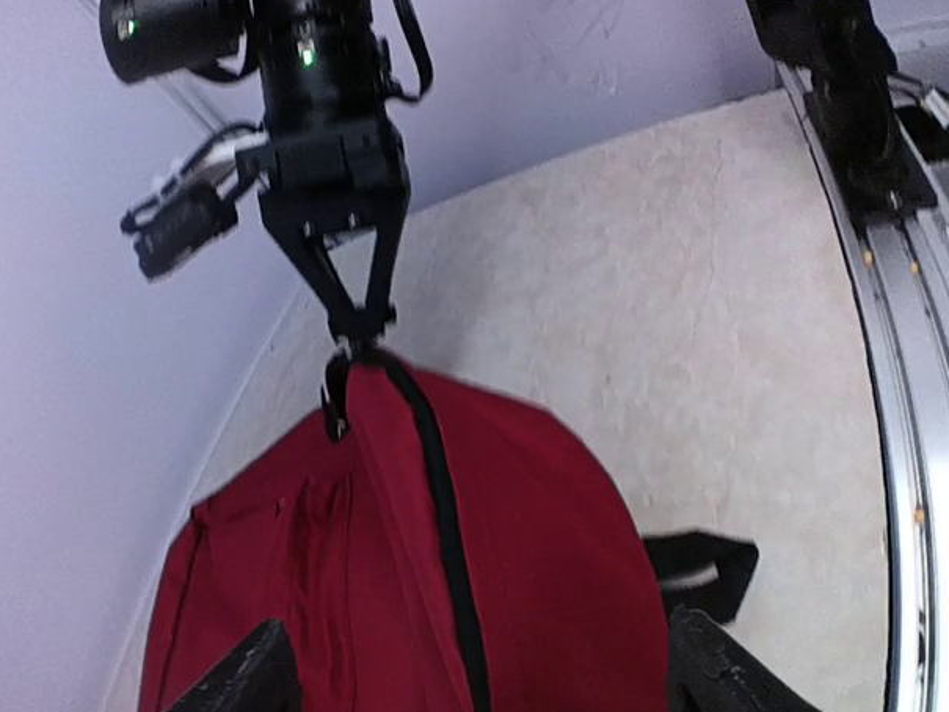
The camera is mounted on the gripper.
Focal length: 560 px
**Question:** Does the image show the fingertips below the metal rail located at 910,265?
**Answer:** yes

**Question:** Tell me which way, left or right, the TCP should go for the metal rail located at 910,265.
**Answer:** right

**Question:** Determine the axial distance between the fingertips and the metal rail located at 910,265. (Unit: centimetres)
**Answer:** 21.0

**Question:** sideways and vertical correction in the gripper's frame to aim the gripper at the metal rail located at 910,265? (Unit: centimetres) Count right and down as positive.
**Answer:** (27.6, -2.9)

